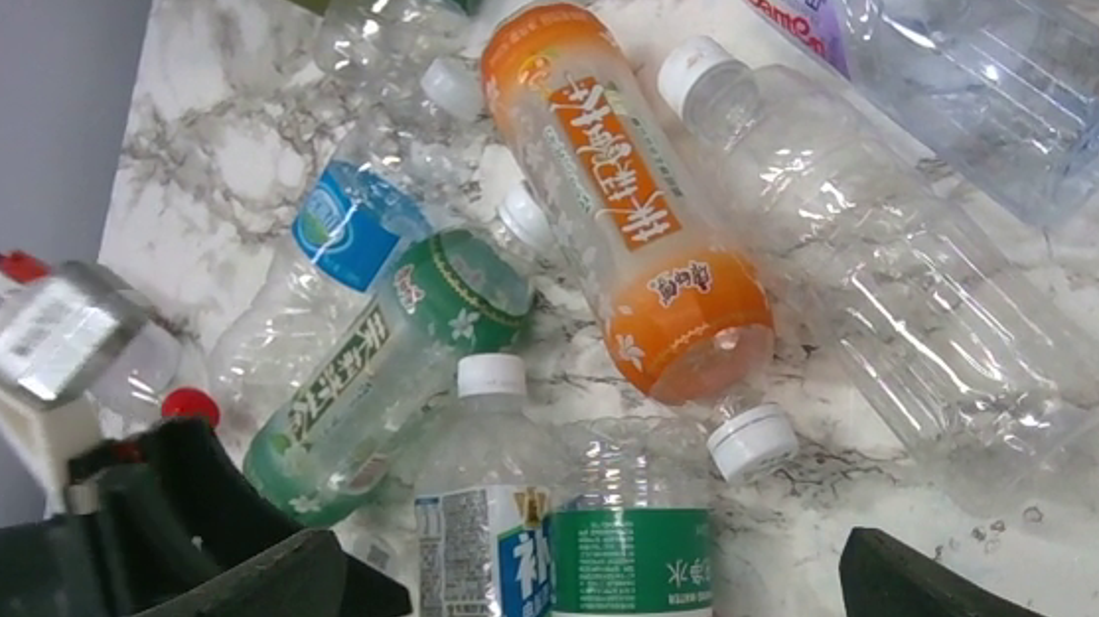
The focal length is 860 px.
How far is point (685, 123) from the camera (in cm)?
33.6
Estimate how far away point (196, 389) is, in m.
0.540
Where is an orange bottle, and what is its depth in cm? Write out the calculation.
Location: (673, 292)
Edges: (578, 271), (702, 211)
Apparent size = √((702 - 578)² + (271 - 211)²) = 138 px
Physical size ≈ 5.3 cm
Depth = focal length × physical size / apparent size = 860 × 5.3 / 138 = 33.0 cm
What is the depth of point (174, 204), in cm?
63.7
